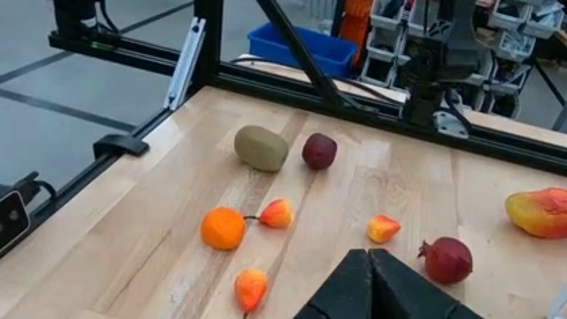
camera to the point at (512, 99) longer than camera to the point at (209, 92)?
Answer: Yes.
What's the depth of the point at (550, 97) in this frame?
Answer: 3.4 m.
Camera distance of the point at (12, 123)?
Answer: 2.1 m.
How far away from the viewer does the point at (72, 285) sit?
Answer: 0.4 m.
